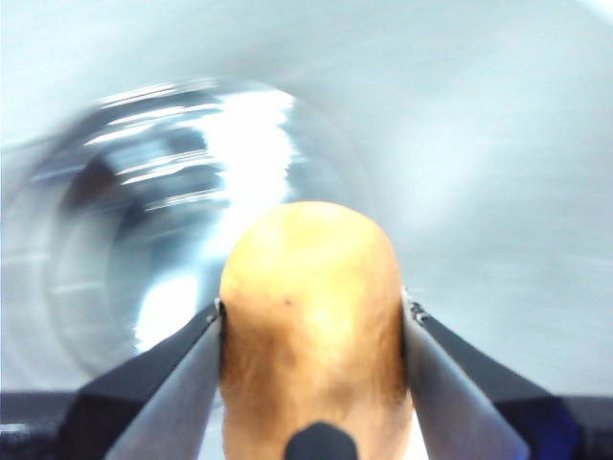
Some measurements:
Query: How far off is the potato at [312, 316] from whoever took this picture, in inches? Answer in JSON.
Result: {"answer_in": 4.0}
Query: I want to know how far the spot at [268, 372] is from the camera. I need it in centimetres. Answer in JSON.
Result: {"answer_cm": 10.6}
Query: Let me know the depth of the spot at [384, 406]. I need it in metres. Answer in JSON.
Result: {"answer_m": 0.111}
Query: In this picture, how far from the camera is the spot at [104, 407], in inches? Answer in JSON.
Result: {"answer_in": 2.9}
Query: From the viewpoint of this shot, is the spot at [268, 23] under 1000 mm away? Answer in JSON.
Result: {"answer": true}
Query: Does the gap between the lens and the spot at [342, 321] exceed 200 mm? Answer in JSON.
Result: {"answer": false}
